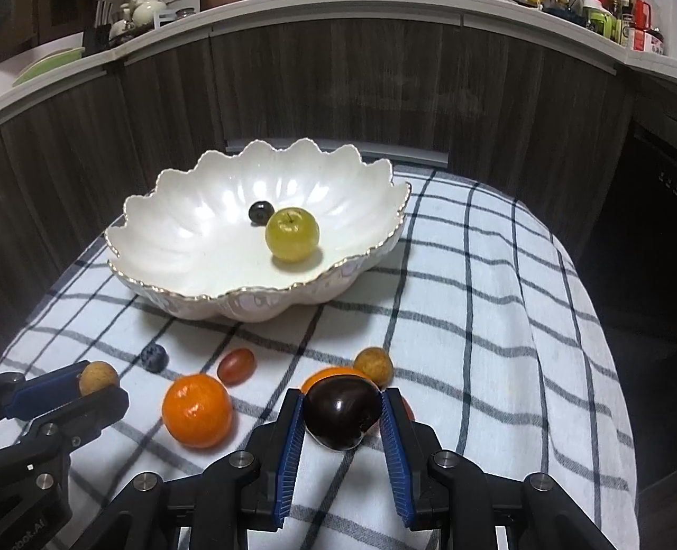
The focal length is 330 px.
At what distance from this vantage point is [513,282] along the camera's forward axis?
260 mm

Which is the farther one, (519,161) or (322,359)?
(519,161)

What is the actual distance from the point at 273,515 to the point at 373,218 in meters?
0.284

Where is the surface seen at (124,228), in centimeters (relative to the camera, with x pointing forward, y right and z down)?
(27.0, -21.0, -5.2)

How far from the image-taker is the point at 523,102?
0.553 meters

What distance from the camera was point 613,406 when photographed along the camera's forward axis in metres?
0.158

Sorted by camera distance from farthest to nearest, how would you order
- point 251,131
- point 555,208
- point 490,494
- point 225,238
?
point 251,131 → point 555,208 → point 225,238 → point 490,494

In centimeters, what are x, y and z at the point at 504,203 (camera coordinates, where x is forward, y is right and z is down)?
(39.2, 22.1, -10.1)

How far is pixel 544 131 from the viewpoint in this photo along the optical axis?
57.2 cm

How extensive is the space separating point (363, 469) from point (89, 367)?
15.7 centimetres

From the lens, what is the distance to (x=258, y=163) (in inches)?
15.53

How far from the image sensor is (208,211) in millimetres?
369

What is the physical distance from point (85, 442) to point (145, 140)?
1080mm

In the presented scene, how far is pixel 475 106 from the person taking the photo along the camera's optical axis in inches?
23.64

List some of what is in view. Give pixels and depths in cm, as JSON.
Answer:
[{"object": "dark purple plum", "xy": [342, 413], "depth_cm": 10.3}, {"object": "checked cloth", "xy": [470, 274], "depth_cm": 28.6}]

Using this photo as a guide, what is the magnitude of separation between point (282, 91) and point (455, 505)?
32.76 inches

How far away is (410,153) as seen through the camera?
2.365ft

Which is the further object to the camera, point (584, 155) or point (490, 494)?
point (584, 155)
